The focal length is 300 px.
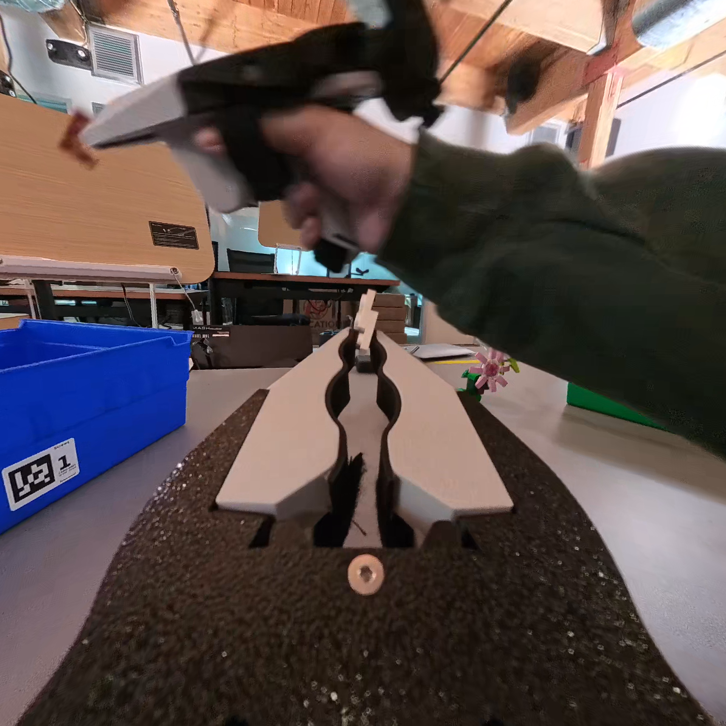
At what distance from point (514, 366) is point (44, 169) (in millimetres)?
694

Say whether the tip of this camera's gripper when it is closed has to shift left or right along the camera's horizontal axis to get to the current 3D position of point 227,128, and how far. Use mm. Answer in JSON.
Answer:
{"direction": "left", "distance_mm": 65}

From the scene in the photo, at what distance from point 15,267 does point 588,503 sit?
0.664 metres

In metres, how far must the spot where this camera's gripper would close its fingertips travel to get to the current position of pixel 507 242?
0.088

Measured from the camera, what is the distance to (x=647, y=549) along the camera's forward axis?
199mm

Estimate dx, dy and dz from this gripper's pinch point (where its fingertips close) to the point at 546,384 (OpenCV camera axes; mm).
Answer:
(334, 54, 402)

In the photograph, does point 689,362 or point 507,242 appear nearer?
point 689,362

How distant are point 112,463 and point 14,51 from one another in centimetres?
464.5

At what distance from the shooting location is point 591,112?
119.29 inches

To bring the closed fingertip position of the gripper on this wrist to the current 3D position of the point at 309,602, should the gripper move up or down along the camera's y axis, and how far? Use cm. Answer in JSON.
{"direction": "down", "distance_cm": 5.2}

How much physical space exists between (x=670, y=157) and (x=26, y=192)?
2.125 feet

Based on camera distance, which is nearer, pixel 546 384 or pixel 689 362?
pixel 689 362

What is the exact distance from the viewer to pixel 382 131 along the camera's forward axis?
16.4cm

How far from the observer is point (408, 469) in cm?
7.1

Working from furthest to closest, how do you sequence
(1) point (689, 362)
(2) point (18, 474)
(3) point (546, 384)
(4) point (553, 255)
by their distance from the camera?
1. (3) point (546, 384)
2. (2) point (18, 474)
3. (4) point (553, 255)
4. (1) point (689, 362)

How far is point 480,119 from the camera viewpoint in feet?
12.954

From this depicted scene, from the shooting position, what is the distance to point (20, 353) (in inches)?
13.37

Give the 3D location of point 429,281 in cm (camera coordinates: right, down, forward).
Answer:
(4.0, -4.9, 18.4)

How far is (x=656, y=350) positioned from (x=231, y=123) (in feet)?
0.713

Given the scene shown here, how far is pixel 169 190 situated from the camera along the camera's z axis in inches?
20.40

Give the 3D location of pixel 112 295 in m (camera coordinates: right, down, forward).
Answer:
(-1.254, -0.339, 1.523)

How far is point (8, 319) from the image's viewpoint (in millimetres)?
533

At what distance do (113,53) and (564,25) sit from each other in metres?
4.097

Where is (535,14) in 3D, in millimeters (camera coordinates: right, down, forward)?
(1467, -2955, 2583)

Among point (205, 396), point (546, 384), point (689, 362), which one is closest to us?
point (689, 362)

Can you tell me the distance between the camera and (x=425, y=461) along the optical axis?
7.3 cm
